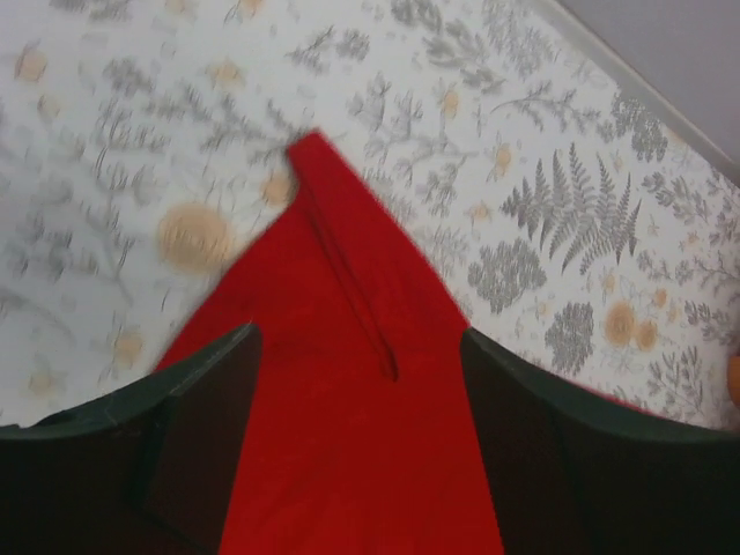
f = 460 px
Checking: how far is the spot at [518, 278] from my camera right now? Report lengths in mm. 343 mm
Which one's further back, the spot at [416, 263] or the spot at [646, 311]? the spot at [646, 311]
Find the distance between the spot at [406, 273] and the camera. Report lengths in mm. 291 mm
Now find how far the spot at [646, 311] is from the spot at [493, 423]. Report lengths in mm. 373 mm
how far away is the spot at [416, 263] from the spot at [518, 278]
Report lengths in mm. 98 mm
